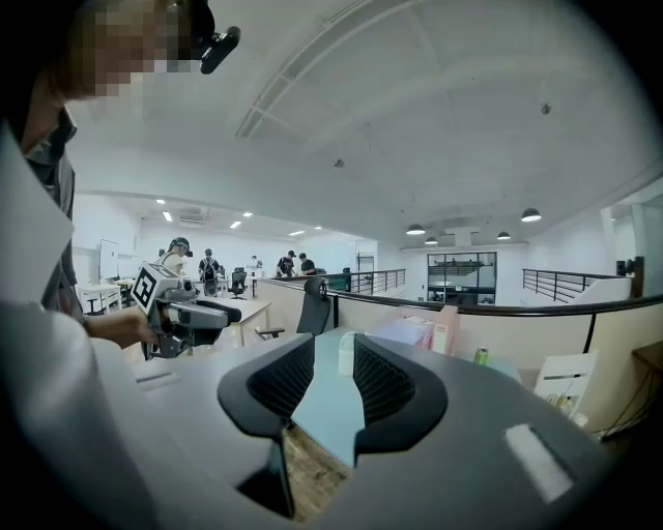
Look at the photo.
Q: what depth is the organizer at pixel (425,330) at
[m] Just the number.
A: 0.575
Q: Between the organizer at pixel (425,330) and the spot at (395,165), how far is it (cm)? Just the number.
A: 367.6
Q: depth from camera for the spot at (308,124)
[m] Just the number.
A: 2.116
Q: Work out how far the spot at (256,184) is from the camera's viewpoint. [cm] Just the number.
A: 241.0
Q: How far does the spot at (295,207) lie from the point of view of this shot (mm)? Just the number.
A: 2988
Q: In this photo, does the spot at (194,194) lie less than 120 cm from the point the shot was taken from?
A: No.
